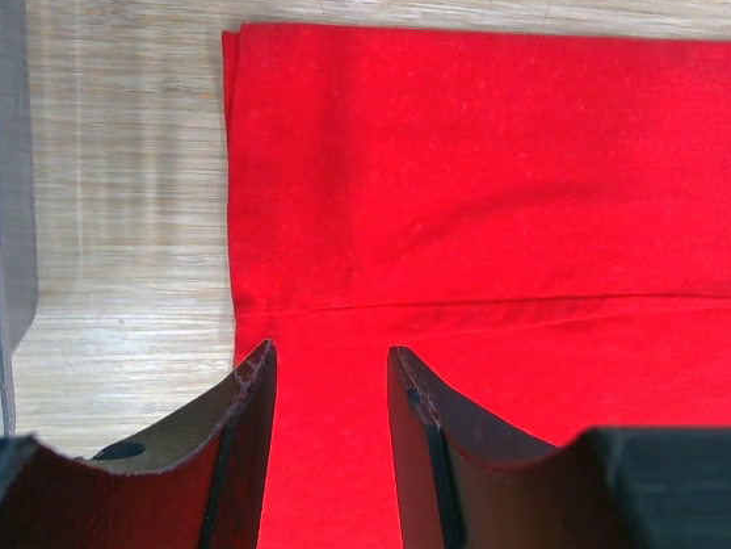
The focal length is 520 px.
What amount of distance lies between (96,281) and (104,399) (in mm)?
57

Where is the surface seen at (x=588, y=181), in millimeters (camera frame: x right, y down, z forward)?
(98, -41, 232)

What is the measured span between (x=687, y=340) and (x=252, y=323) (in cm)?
21.9

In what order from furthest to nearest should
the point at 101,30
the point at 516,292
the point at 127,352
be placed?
1. the point at 516,292
2. the point at 127,352
3. the point at 101,30

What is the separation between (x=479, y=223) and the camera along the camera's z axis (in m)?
0.229

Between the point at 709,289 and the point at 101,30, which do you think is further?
the point at 709,289

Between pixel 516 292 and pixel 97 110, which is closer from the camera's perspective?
pixel 97 110

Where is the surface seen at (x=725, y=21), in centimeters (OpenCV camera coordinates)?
(15.0, -10.5, 22.2)

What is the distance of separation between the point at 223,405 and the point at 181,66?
14.7cm

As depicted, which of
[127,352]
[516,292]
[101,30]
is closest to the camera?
[101,30]

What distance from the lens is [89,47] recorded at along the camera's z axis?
0.607ft

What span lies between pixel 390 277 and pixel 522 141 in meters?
0.080

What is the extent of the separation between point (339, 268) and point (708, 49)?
18.1 centimetres

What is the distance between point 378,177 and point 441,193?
0.028m

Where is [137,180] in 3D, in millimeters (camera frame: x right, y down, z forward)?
(-91, -37, 201)

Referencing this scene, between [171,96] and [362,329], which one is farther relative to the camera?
[362,329]

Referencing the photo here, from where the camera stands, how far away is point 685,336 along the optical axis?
267 mm

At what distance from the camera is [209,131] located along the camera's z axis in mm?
201

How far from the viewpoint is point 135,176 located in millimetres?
201

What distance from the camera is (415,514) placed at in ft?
0.319

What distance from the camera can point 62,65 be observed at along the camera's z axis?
0.607 ft

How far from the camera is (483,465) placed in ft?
0.195

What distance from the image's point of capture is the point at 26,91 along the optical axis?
0.185 m
